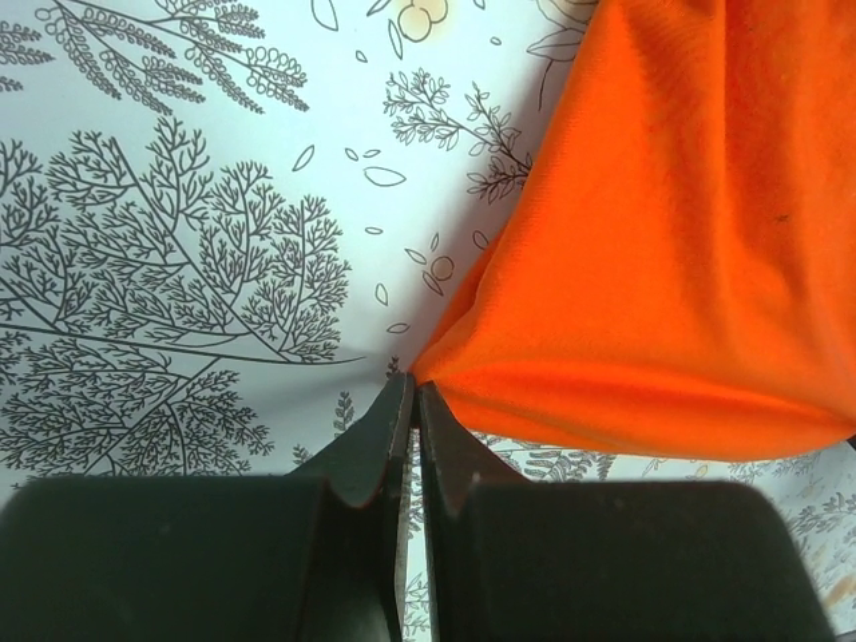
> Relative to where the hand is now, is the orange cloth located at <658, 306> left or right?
Right
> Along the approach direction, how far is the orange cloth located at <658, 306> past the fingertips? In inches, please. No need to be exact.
1 inch
